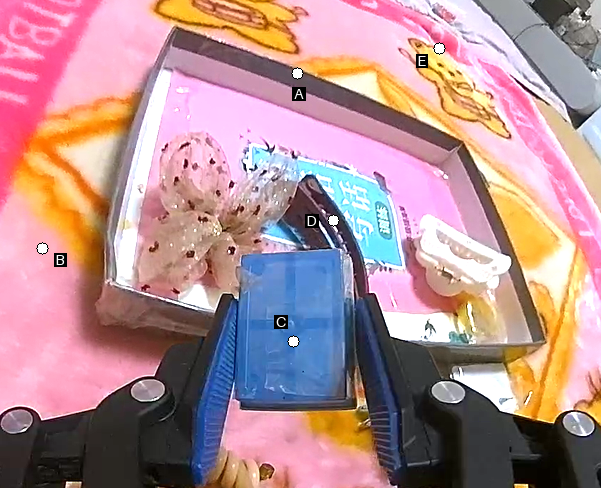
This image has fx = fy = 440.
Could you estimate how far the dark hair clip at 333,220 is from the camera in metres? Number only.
0.269

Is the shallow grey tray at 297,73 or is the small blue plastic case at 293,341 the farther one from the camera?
shallow grey tray

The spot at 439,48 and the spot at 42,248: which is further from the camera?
spot at 439,48

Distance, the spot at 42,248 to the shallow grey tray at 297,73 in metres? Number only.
0.244

